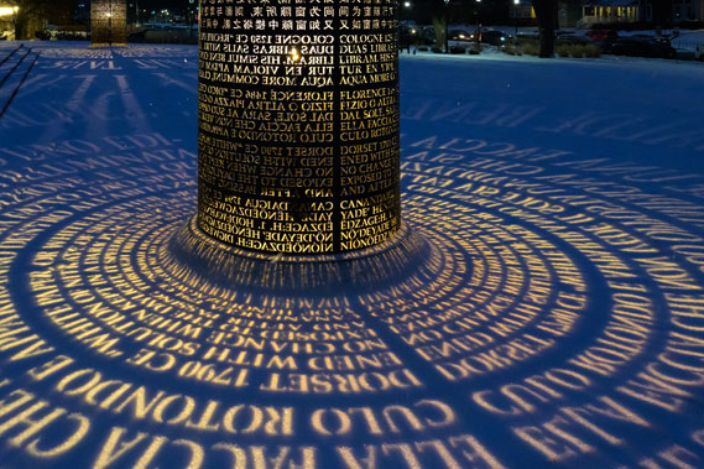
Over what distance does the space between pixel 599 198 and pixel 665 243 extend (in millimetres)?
1765

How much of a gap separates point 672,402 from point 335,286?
2556mm

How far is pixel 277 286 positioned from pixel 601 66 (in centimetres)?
2263

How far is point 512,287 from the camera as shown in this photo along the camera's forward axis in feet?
21.4

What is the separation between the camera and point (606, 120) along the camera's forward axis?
14911mm

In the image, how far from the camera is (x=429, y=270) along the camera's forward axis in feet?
22.6

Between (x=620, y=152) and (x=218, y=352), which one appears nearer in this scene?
(x=218, y=352)

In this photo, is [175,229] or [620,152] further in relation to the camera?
[620,152]

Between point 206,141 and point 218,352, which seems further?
point 206,141

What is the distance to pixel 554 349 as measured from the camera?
5378 mm

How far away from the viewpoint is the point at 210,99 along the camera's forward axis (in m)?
6.97

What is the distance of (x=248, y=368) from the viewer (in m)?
4.98

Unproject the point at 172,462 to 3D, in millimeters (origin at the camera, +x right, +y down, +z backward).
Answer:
(-849, 1072, -3901)

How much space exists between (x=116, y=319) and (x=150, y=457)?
1.89 metres

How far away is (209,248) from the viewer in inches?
274

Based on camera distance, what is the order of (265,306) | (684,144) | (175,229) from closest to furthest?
(265,306), (175,229), (684,144)

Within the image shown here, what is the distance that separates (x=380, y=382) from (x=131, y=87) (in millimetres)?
15701

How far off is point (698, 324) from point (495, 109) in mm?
10924

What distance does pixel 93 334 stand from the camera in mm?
5366

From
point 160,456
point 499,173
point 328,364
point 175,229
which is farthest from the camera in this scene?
point 499,173

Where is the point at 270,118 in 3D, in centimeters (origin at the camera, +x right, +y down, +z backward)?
(-65, -92, -661)

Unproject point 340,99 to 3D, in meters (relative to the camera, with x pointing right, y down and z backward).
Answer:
(-0.10, -1.06, -6.67)

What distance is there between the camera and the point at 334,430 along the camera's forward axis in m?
4.28
